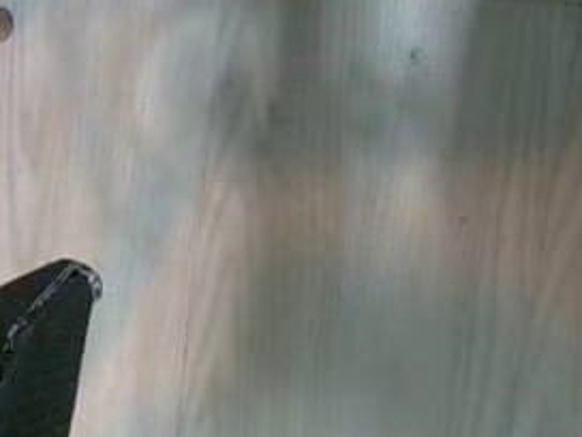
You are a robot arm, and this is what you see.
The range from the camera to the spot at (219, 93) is 52.8 cm.
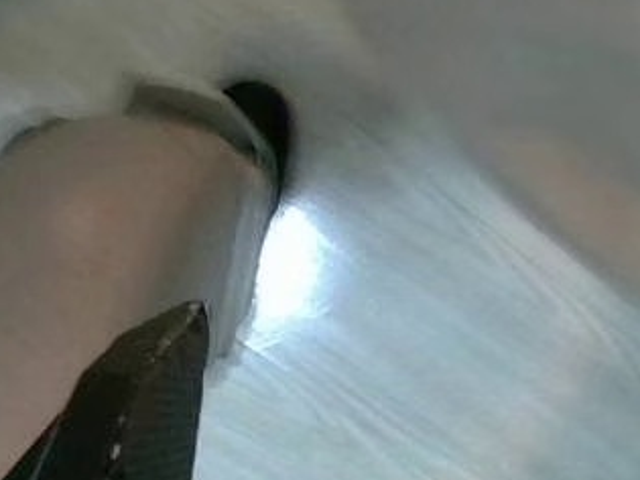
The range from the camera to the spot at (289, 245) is 58.7 cm.
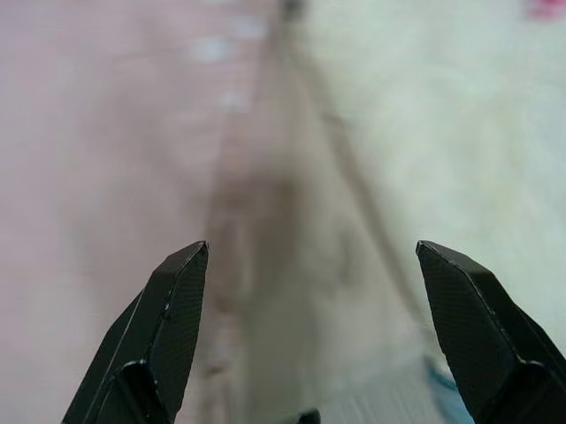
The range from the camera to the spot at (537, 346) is 6.8 cm.
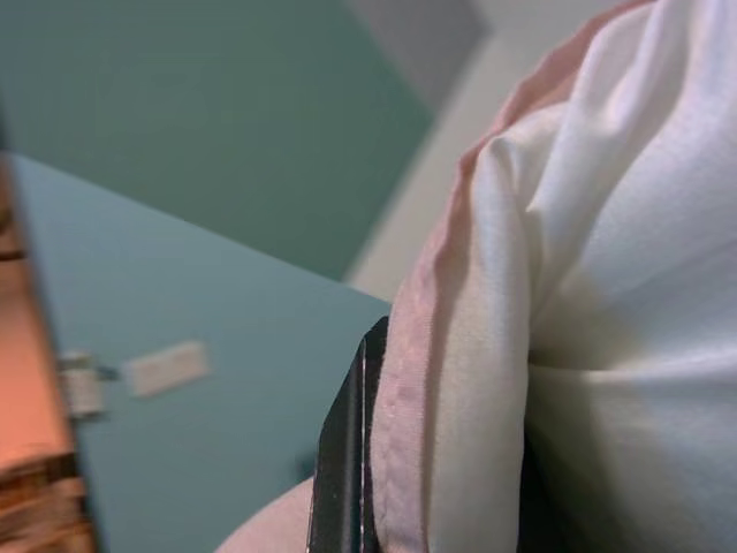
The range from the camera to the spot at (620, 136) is 6.6 cm.
